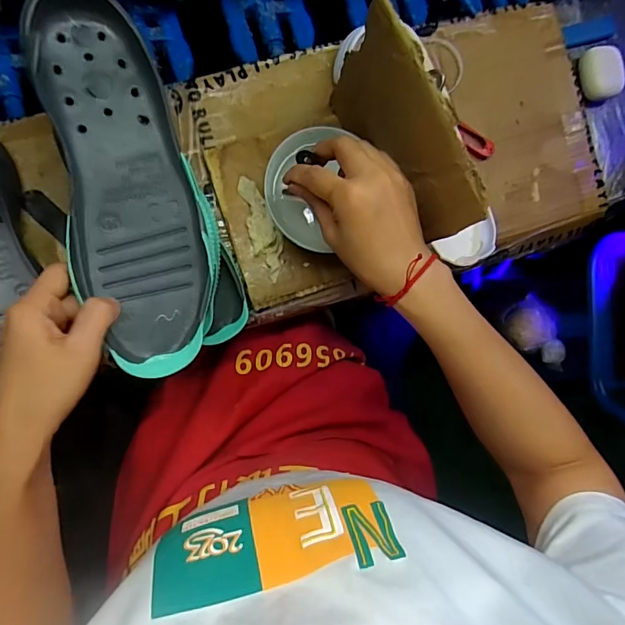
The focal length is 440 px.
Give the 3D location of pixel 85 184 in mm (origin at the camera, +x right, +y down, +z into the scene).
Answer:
(-156, -88, 302)

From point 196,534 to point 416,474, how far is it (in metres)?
0.29

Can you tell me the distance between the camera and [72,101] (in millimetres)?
302

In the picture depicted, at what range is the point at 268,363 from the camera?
0.49 meters

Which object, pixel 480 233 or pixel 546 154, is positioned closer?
pixel 480 233

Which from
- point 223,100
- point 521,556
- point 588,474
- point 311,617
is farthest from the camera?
point 223,100

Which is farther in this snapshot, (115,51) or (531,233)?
(531,233)

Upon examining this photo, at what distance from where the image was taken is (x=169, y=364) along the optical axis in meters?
0.32

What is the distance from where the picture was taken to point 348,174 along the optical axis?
1.055 feet

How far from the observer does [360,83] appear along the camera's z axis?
36.8 centimetres

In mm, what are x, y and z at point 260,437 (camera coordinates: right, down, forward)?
(-54, 130, 457)

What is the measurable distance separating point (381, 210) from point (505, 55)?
330mm

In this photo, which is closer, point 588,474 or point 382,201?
point 382,201

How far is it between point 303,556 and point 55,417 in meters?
0.17

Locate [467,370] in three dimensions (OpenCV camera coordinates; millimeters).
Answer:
(118, 44, 335)

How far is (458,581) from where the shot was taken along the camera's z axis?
8.77 inches

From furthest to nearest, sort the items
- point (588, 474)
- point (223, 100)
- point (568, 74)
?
1. point (568, 74)
2. point (223, 100)
3. point (588, 474)

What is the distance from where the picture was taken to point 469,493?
807mm

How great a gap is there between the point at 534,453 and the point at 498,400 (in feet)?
0.17

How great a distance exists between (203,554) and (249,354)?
259mm

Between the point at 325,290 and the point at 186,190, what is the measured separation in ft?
0.58

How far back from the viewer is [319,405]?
0.48 metres

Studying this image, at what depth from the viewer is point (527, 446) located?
13.15 inches
